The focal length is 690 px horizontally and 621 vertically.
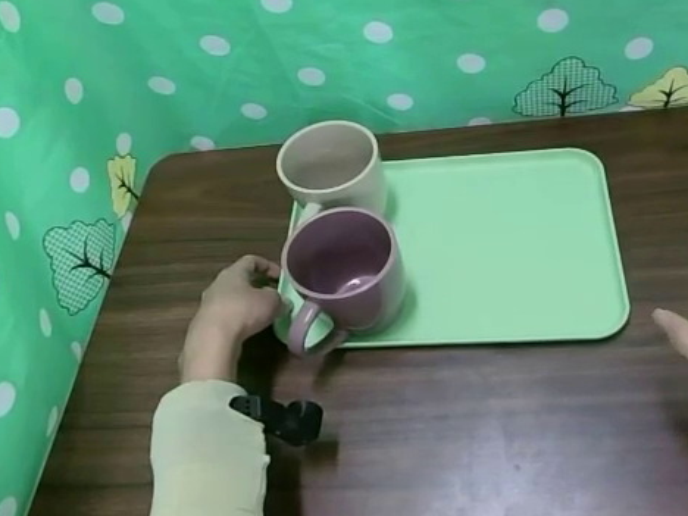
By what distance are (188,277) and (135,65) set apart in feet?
0.777

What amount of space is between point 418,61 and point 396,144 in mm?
125

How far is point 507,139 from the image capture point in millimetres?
694

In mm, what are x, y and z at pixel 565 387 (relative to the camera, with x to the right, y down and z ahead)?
(176, 113, 544)

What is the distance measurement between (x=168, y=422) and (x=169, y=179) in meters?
0.388

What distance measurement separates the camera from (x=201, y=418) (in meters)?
0.467

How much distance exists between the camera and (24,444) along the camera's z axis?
0.565 meters

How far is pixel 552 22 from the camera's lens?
56.7cm

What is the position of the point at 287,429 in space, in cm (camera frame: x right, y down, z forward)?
(-3.7, 13.0, 49.8)

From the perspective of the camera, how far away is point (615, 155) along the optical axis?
0.632 metres

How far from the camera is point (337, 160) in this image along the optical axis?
2.008ft

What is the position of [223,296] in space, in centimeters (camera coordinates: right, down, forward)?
(-9.2, 3.1, 55.2)

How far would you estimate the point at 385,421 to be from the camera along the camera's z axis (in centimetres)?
56.3

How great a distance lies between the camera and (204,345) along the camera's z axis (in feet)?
1.679

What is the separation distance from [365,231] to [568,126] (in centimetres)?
29.4

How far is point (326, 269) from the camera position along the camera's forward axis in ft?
1.875
